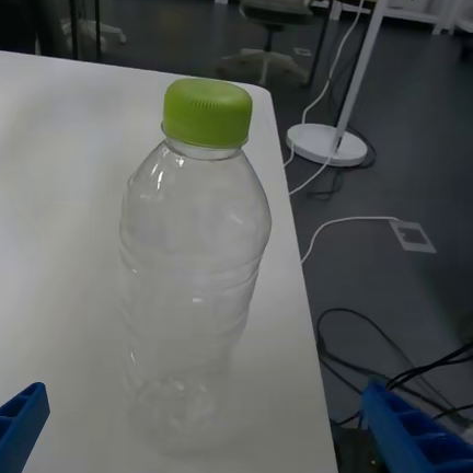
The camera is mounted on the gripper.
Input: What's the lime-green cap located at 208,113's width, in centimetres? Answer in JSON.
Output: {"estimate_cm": 3.0}
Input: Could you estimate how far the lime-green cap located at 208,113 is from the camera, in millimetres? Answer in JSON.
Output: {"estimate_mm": 142}
